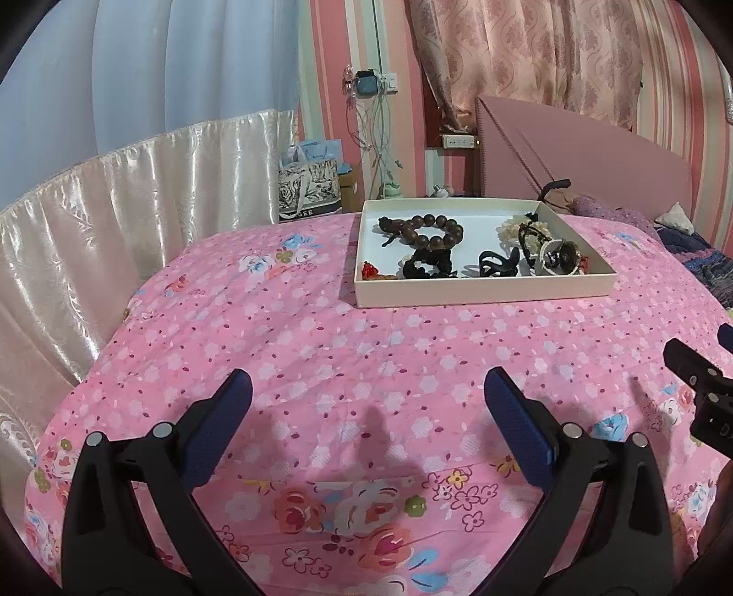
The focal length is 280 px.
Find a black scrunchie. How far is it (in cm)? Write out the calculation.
Position in the image: (431, 257)
Edges: (404, 264), (451, 263)
Span in the image = √((451 − 404)² + (264 − 263)²) = 47 px
Real span ≈ 5.7 cm
Distance = focal length × real span ÷ span in the image = 280 × 5.7 ÷ 47 = 34.0 cm
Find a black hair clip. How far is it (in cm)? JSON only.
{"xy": [505, 267], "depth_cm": 28.4}
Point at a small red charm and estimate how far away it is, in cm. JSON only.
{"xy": [367, 270], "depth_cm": 33.3}
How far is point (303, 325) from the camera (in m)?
0.277
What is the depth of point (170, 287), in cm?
35.4
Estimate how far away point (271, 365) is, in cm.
24.0
